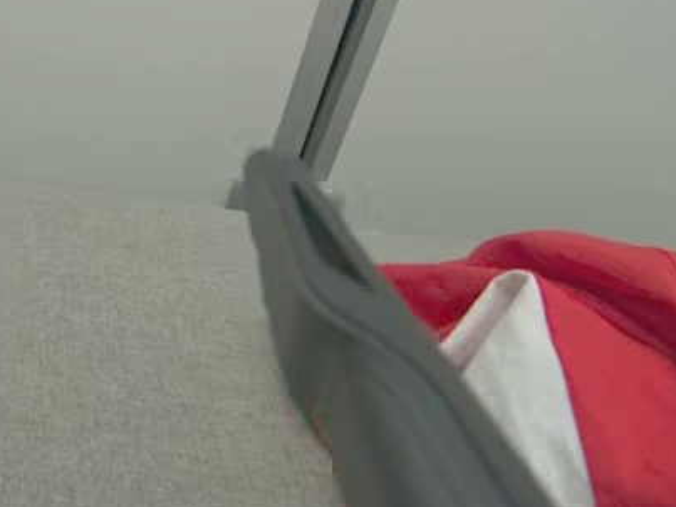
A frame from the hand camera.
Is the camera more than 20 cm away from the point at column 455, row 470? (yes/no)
No
